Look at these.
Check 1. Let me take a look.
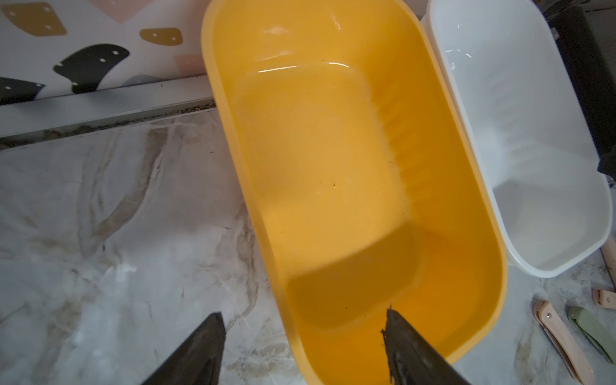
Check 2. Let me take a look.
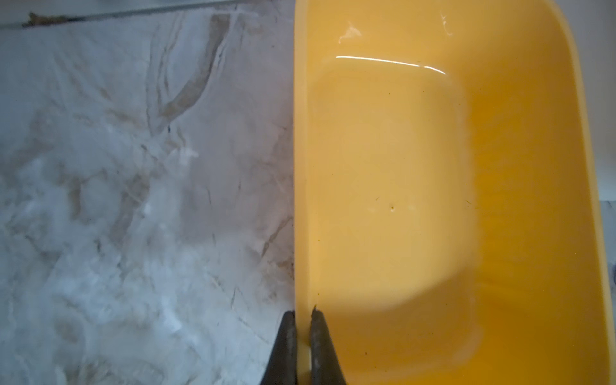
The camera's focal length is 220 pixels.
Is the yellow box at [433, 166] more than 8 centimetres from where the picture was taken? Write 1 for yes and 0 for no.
1
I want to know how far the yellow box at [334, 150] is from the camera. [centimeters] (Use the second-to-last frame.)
19.4 centimetres
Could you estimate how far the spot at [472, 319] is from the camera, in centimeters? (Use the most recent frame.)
16.5 centimetres
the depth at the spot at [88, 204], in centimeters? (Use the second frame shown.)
13.0 centimetres
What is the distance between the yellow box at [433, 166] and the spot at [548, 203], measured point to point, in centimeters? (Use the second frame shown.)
6.6 centimetres
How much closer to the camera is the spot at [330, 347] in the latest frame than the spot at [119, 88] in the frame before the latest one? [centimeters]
9.3 centimetres
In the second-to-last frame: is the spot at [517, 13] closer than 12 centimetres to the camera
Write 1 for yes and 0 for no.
0
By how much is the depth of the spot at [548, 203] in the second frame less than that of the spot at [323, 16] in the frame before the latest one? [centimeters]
2.7 centimetres
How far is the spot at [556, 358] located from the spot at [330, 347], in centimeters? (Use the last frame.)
15.8 centimetres
